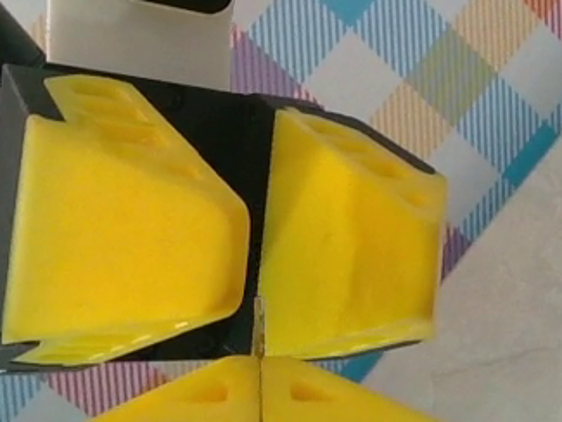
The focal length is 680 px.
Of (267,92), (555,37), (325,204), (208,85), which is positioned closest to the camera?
(325,204)

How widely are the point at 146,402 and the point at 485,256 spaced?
2.278 feet

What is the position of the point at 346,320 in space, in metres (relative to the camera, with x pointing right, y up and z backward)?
(0.011, -0.018, -0.117)

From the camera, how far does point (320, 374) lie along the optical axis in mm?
87

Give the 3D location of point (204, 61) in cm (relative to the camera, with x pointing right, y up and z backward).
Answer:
(-2.0, 3.9, -17.3)

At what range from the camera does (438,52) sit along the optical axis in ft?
2.629

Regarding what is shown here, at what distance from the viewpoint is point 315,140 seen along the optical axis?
137 mm

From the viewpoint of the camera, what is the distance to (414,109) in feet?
2.641

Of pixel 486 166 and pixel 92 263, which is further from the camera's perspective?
pixel 486 166

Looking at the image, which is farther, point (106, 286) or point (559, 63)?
point (559, 63)

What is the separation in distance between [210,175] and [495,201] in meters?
0.795

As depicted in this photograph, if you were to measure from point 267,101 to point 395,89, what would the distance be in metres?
0.657

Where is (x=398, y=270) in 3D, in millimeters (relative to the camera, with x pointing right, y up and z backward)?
(19, -9, -112)

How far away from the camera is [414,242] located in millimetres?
111

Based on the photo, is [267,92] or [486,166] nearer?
[267,92]

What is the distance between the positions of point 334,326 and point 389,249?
1.7 cm

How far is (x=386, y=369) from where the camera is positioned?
2.432 ft

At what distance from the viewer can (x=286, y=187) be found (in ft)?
0.462

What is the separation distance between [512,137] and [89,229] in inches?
32.02

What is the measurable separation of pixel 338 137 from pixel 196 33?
51mm

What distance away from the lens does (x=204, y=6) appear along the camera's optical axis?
16.3cm

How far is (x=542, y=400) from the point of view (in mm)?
550

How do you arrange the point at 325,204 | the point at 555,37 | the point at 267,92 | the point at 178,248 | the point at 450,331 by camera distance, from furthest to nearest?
the point at 555,37, the point at 267,92, the point at 450,331, the point at 325,204, the point at 178,248
